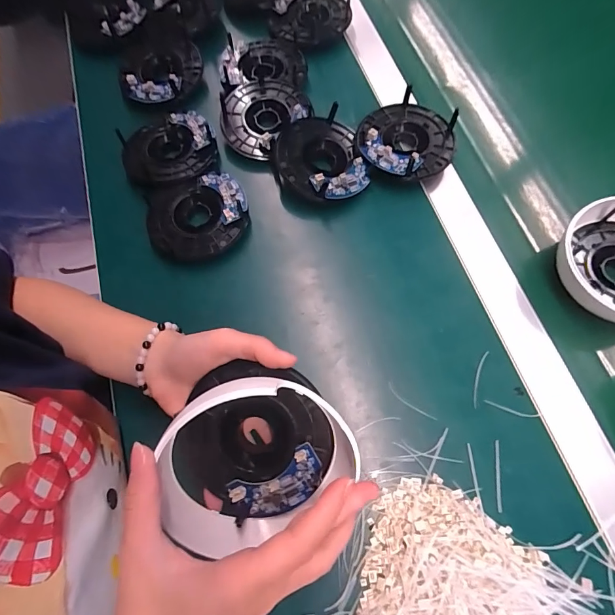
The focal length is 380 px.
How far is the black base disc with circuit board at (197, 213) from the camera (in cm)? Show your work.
Edges: (145, 219), (250, 219)
Actual size ~ 10.4 cm
Size in the image = 250 - 145 = 105 px
Distance from the camera = focal length * actual size / size in the image = 380 * 10.4 / 105 = 37.6 cm
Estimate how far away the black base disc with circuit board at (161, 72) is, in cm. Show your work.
Edges: (120, 72), (203, 72)
Actual size ~ 9.6 cm
Size in the image = 203 - 120 = 83 px
Distance from the camera = focal length * actual size / size in the image = 380 * 9.6 / 83 = 44.0 cm
